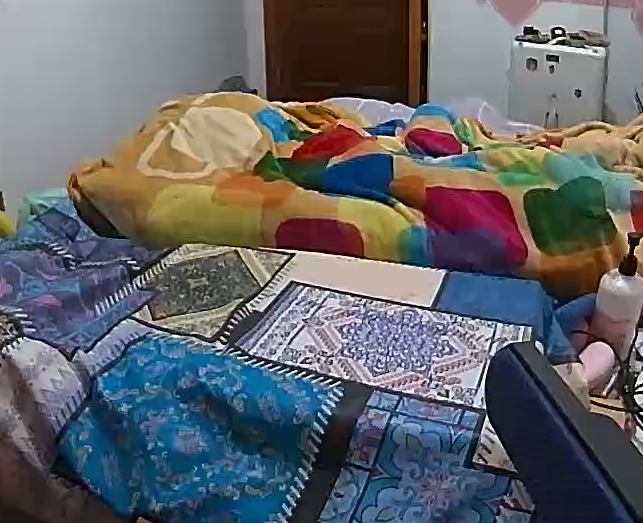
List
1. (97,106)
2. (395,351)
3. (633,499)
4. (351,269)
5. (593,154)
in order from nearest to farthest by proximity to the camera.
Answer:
(633,499) < (395,351) < (351,269) < (593,154) < (97,106)

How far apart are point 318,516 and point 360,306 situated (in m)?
0.290

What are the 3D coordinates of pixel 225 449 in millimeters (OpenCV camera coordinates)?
(-93, 195, 611)

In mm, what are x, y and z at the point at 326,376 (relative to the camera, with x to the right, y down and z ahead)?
(7, 122, 651)

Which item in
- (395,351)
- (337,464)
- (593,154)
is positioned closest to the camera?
(337,464)

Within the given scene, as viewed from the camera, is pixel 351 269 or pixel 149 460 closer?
pixel 149 460

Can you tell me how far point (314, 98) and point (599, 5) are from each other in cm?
163.4

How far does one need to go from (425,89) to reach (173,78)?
1.091m

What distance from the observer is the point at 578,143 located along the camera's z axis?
1027 mm

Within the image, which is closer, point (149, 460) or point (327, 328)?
point (149, 460)

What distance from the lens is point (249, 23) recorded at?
320.1 centimetres

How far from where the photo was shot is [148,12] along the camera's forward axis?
7.376ft

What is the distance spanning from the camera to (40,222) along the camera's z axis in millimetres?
1003

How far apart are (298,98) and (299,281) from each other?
8.695 feet

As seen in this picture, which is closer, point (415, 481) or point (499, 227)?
point (415, 481)

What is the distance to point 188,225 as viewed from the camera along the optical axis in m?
0.994

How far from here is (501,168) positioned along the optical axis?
1.013 m

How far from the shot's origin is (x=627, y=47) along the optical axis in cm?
223.1

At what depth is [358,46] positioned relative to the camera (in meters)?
3.099

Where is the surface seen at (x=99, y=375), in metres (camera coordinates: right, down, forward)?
(-0.239, 0.130, 0.641)

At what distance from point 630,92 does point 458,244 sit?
1.897 m

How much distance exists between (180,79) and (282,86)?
843 mm

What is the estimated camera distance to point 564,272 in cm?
85.3
